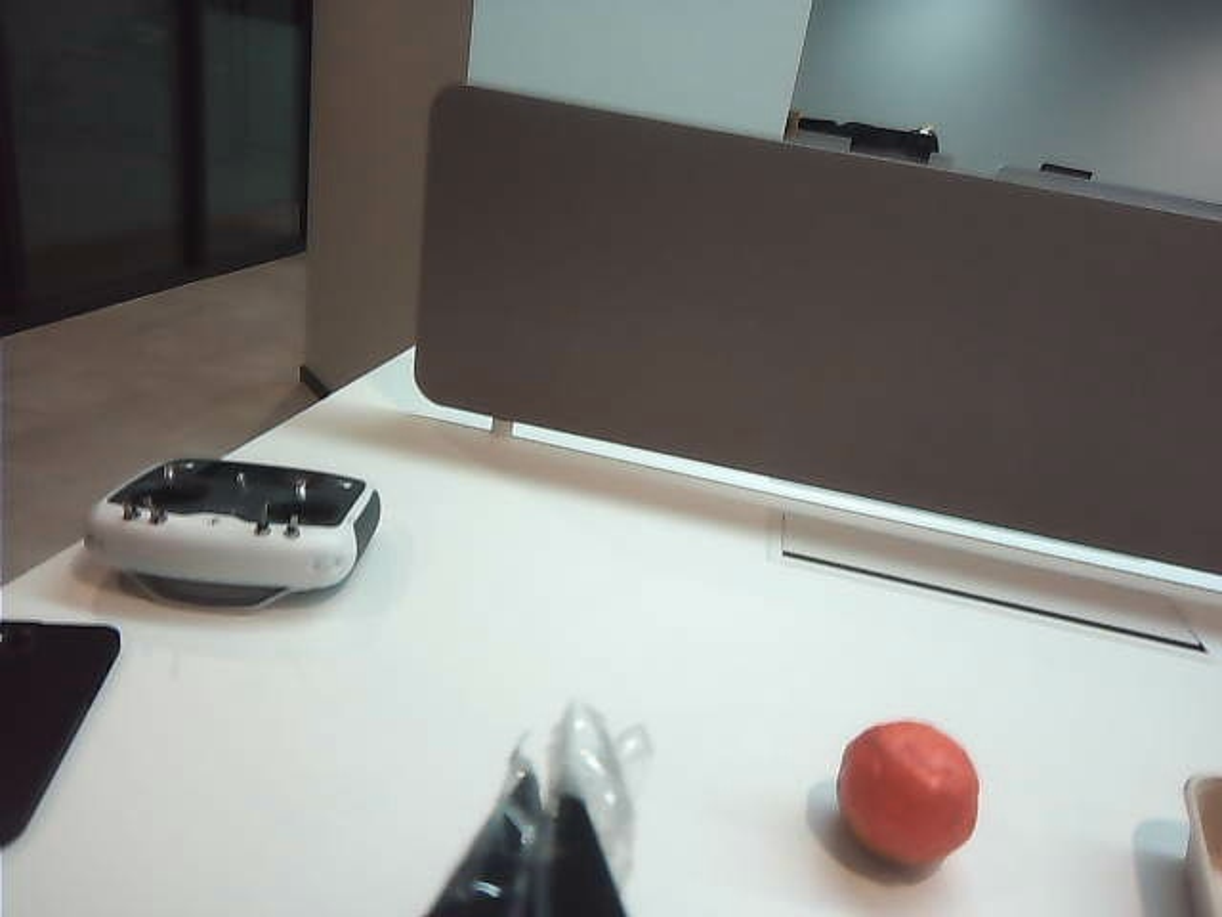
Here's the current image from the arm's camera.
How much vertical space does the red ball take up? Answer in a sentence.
I'd say 2.7 in.

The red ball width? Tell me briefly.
Looks like 2.8 in.

